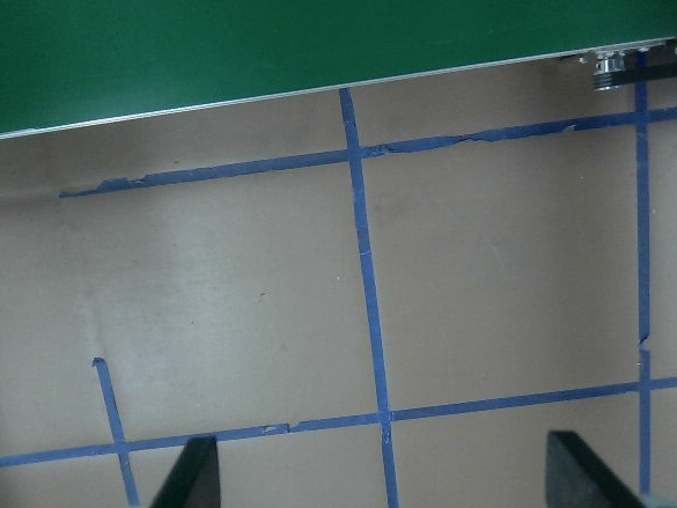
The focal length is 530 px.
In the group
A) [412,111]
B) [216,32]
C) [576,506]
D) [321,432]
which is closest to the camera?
[576,506]

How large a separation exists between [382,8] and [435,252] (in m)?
0.203

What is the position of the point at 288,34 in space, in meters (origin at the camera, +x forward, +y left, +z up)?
(0.358, 0.033, 0.148)

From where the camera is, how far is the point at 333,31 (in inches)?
14.06

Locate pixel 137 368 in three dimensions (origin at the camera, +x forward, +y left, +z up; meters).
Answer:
(0.486, 0.182, -0.103)

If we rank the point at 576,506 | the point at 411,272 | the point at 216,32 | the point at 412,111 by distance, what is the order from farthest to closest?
the point at 411,272
the point at 412,111
the point at 216,32
the point at 576,506

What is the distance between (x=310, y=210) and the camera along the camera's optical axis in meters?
0.455

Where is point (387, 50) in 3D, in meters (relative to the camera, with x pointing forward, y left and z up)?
(0.358, -0.033, 0.137)

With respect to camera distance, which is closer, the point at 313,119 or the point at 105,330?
the point at 313,119

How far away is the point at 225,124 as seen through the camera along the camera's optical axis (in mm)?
440

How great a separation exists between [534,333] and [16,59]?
458 millimetres

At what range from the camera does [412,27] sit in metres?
0.356

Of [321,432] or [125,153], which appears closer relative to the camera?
[125,153]

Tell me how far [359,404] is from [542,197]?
0.245 m

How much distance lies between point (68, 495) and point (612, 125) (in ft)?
1.953

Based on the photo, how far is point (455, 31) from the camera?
0.356 metres

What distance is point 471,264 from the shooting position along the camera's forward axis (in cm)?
46.5

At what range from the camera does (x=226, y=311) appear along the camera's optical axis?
47.5cm

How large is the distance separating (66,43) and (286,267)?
233 millimetres

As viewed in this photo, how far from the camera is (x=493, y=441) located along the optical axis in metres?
0.500

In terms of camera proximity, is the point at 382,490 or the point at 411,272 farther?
the point at 382,490

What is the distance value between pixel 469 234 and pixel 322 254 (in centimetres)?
12.8

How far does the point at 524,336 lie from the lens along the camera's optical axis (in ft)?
1.569
